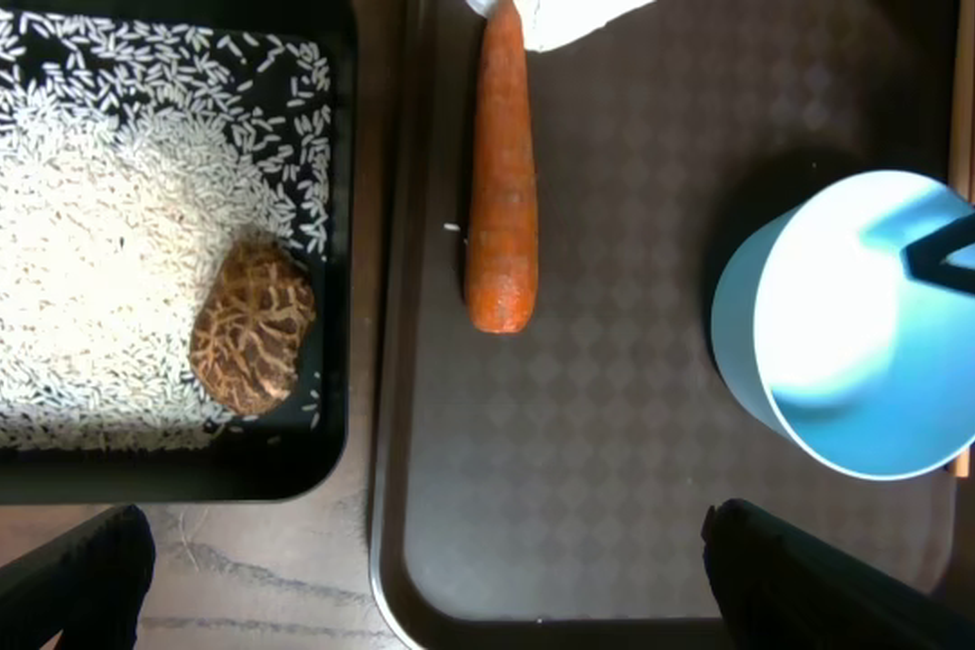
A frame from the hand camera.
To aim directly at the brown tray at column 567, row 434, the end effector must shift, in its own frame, down.
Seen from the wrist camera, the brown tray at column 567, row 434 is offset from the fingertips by 6.0 centimeters right.
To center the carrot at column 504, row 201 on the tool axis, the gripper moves 2.9 centimeters right and 1.6 centimeters up.
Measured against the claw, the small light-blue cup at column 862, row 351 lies right.
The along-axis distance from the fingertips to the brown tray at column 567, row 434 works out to 13.8 centimeters.
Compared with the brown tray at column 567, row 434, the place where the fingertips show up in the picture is lower.
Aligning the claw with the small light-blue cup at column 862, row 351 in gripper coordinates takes 20.6 centimeters right and 6.1 centimeters down.
